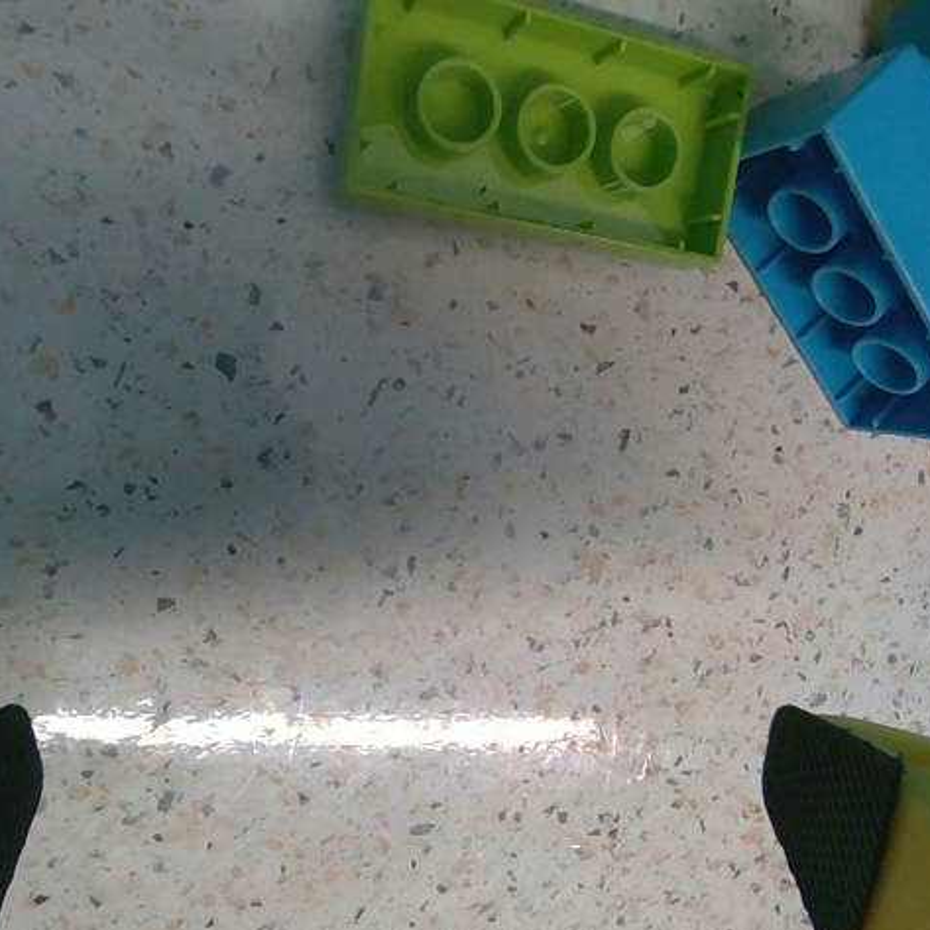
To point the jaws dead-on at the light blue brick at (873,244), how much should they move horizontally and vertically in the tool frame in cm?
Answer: right: 7.5, up: 5.0
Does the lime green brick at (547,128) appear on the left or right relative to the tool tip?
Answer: right
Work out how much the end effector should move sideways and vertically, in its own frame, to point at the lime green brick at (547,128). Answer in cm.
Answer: right: 2.2, up: 6.6
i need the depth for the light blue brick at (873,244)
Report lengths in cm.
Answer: 12.2
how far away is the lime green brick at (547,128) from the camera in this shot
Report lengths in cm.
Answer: 11.9
